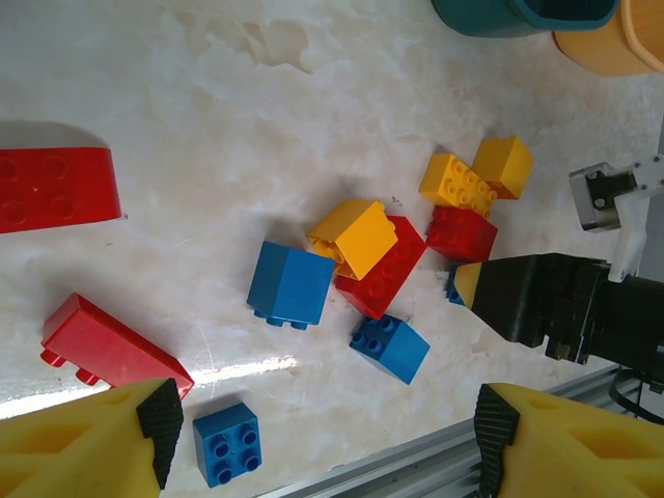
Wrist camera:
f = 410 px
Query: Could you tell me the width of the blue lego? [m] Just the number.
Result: 0.035
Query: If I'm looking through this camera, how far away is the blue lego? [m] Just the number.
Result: 0.220
